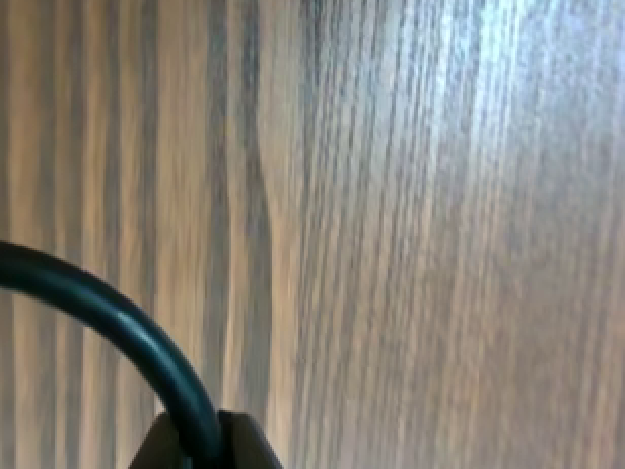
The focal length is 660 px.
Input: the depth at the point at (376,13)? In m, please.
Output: 0.183 m.
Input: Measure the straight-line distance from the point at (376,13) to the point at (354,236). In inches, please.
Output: 2.4 in.
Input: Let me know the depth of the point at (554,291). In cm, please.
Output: 20.8 cm.
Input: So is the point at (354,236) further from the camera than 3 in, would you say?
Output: Yes.
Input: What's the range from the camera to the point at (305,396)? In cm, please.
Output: 18.5 cm.
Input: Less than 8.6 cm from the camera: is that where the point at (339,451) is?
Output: No.
